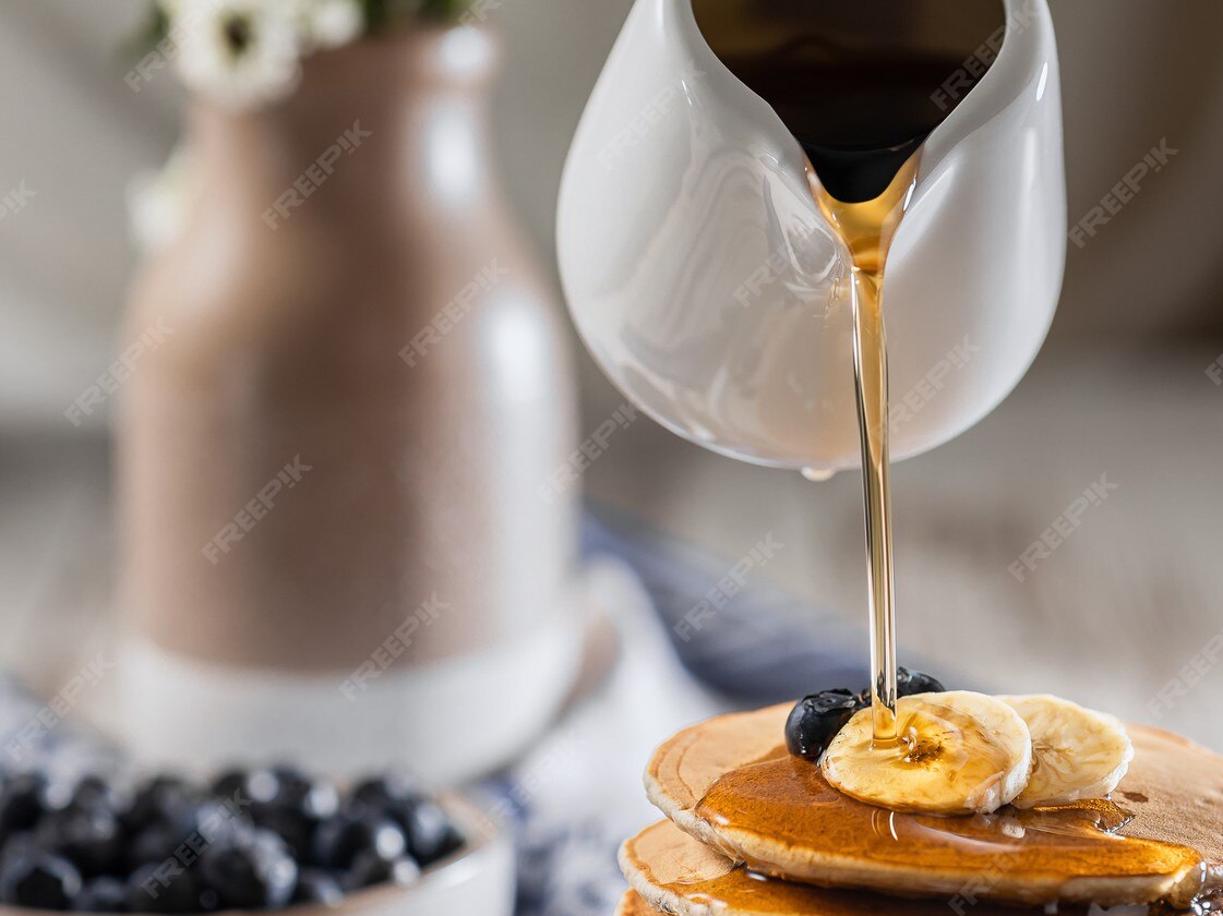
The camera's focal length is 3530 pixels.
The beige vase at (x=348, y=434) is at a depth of 79.3 centimetres.
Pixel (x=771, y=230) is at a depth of 53.9 centimetres.
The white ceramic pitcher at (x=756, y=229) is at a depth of 53.9 centimetres.
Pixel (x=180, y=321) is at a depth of 80.2 centimetres.
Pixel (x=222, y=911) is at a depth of 64.0 centimetres.
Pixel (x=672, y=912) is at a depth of 51.9 centimetres.
